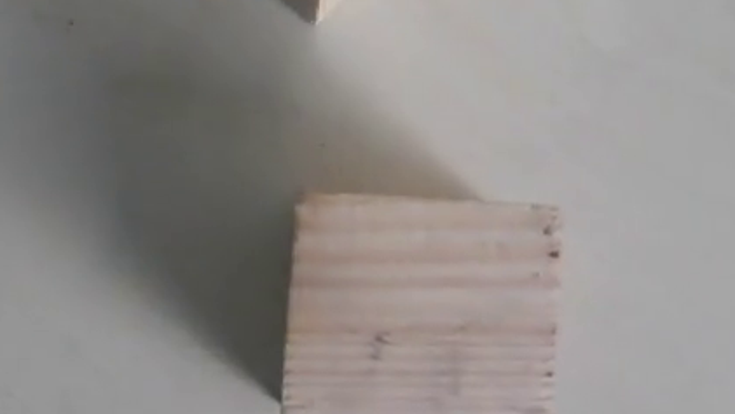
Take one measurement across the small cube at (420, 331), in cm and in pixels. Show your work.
Real size ≈ 5.0 cm
Edge pixels: (289, 325), (556, 339)
Size in the image = √((556 − 289)² + (339 − 325)²) = 267 px
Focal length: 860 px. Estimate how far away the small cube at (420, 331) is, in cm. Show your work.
Distance = focal length × real size / size in the image = 860 × 5.0 / 267 = 16.1 cm
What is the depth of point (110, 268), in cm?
21.0
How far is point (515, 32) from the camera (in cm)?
21.3
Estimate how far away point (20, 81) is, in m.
0.21
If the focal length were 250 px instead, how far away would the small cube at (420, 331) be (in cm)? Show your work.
Distance = focal length × real size / size in the image = 250 × 5.0 / 267 = 4.7 cm
